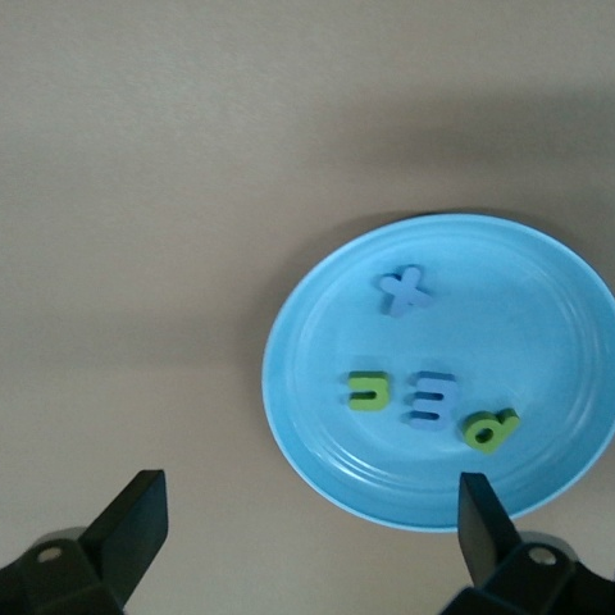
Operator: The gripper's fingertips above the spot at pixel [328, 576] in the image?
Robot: Yes.
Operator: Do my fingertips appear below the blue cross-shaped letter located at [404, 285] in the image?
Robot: Yes.
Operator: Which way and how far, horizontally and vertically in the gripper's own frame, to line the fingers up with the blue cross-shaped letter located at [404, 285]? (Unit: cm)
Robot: 4.3 cm right, 6.8 cm up.
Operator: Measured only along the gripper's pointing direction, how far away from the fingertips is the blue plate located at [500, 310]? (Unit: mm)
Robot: Around 121 mm.
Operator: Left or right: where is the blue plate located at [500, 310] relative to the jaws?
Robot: Right.
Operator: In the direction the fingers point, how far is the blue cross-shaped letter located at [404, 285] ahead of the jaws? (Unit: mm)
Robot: Around 114 mm.
